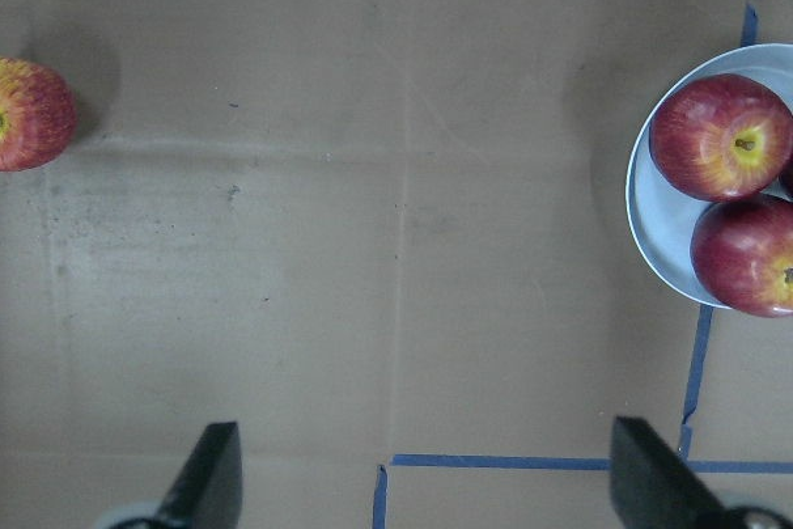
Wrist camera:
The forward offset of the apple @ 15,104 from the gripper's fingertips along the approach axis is 20.4 cm.
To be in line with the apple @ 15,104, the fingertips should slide 22.6 cm left.
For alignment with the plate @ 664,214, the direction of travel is right.
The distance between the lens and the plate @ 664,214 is 43.3 cm.
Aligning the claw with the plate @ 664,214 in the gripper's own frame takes 19.1 cm right and 3.1 cm up.
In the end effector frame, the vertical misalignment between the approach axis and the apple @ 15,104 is 10.3 cm up.
